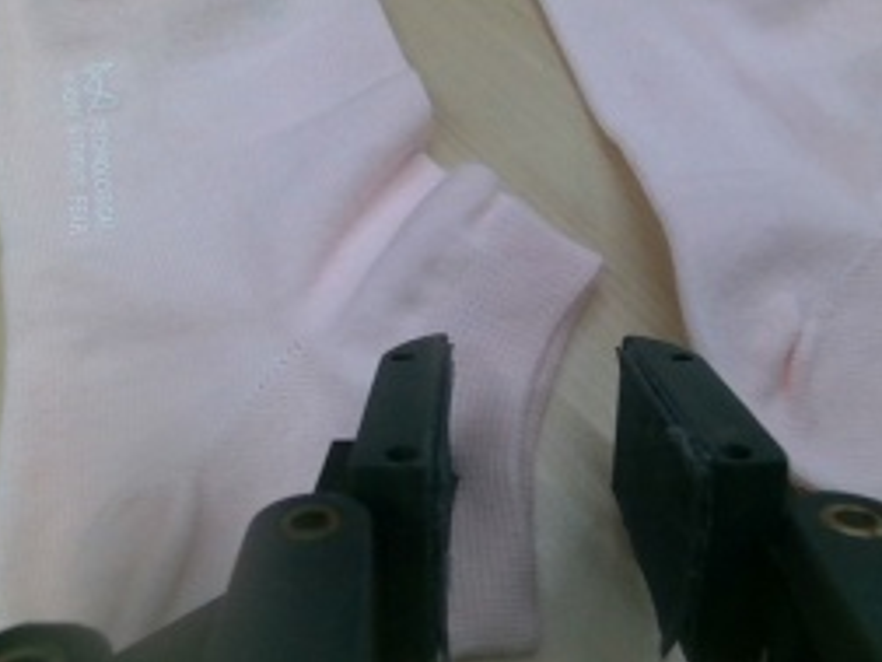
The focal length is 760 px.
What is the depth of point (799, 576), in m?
0.065
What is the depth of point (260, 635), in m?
0.055
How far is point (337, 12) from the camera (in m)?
0.170
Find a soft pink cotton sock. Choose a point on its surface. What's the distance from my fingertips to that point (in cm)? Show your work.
Where the fingertips would meet: at (528, 401), depth ≈ 11.2 cm
Soft pink cotton sock: at (243, 239), depth ≈ 13.5 cm
Ahead = object depth - fingertip depth = 13.5 - 11.2 = 2.3 cm
Right of the fingertips ≈ -4.9 cm
Down from the fingertips ≈ -2.7 cm
Total distance = √(ahead² + right² + down²) = √(2.3² + (-4.9)² + (-2.7)²) = 6.0 cm
